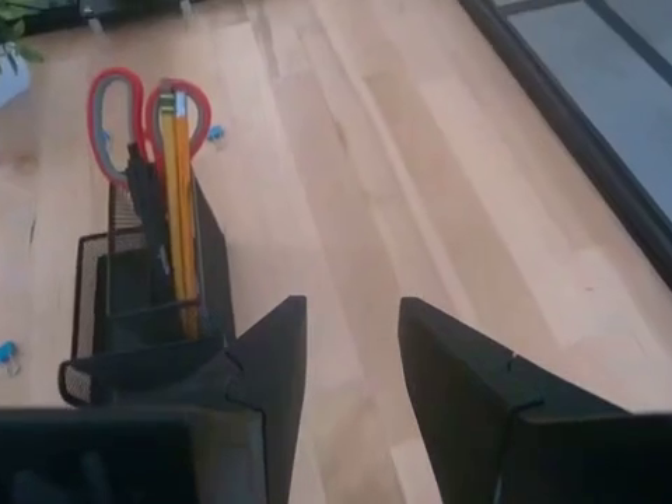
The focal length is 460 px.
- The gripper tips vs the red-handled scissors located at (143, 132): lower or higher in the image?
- Lower.
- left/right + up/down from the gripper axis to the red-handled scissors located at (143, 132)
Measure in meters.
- 0.115 m to the left / 0.025 m up.
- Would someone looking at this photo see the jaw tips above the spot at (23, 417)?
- Yes.
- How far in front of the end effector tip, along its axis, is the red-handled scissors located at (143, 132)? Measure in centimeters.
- 19.4 cm.
